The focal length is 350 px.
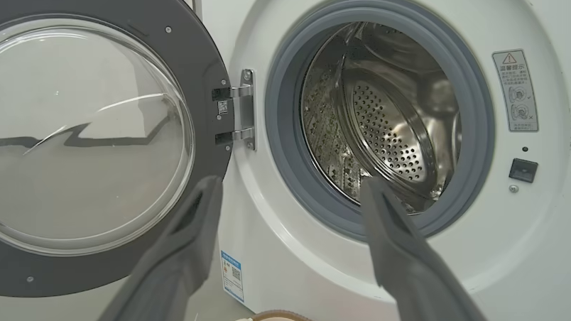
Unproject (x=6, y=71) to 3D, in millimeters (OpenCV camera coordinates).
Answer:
(-296, -94, 350)

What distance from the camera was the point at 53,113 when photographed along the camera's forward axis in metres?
0.38

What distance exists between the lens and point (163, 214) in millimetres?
526

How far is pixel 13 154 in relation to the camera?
14.79 inches

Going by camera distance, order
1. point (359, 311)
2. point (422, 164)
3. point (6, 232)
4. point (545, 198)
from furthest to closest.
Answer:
point (422, 164) > point (359, 311) > point (6, 232) > point (545, 198)

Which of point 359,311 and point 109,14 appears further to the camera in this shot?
point 359,311

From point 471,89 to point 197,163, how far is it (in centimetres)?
38.1

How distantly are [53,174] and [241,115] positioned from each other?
27.3cm

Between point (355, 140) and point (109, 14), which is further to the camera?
point (355, 140)

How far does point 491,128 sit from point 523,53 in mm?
80

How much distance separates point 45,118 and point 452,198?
1.541ft

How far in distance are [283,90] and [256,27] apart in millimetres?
104

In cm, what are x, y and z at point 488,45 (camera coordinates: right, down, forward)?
(19.9, -11.3, 33.3)

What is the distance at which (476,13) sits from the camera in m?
0.33

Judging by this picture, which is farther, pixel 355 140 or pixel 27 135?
pixel 355 140

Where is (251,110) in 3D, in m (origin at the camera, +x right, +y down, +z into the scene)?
(-0.057, -0.084, 0.574)

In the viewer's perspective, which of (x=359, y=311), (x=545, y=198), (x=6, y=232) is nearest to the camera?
(x=545, y=198)

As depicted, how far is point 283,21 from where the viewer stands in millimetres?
481

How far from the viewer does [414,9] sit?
36.7cm

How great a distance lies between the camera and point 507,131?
0.35m

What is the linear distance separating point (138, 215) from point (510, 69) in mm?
493

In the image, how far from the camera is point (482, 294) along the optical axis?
0.40 metres

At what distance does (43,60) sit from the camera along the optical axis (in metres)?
0.36
